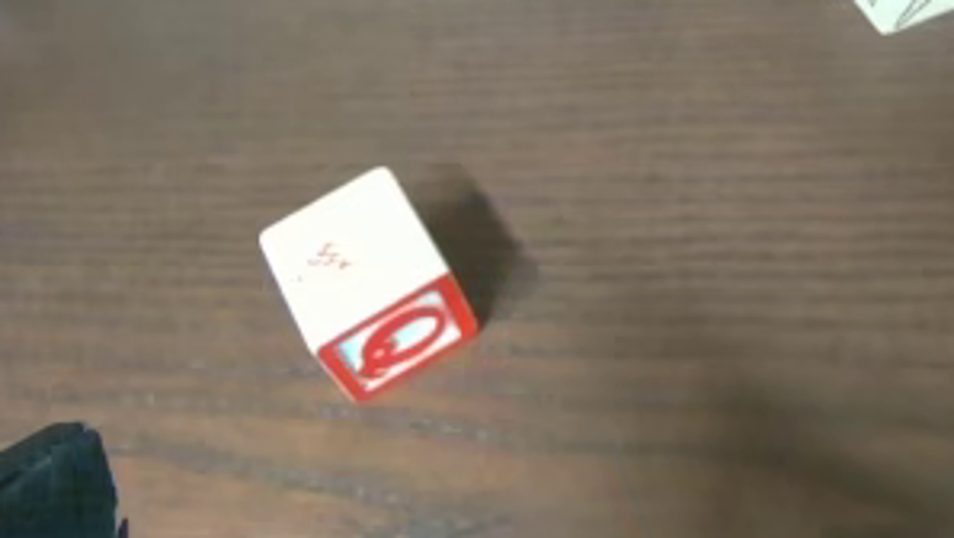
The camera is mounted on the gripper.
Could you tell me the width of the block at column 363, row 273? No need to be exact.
3 centimeters

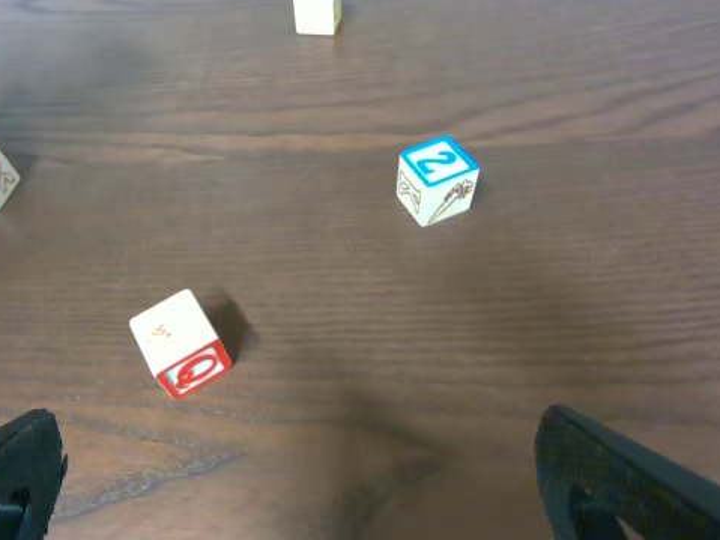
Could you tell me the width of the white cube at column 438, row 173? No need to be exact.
4 centimeters

